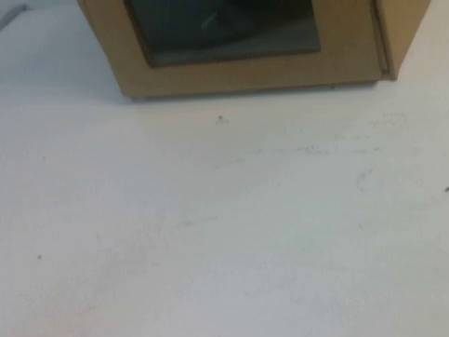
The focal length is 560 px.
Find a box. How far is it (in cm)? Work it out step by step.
Pixel: (165, 47)
Opposite edges: (103, 48), (407, 48)
Size in pixels = 407 − 103 = 304 px
Physical size ≈ 28.6 cm
Distance from the camera = focal length × physical size / size in pixels = 560 × 28.6 / 304 = 52.7 cm
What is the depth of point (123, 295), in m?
0.37
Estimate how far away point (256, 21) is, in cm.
47.1
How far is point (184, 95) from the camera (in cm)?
55.9
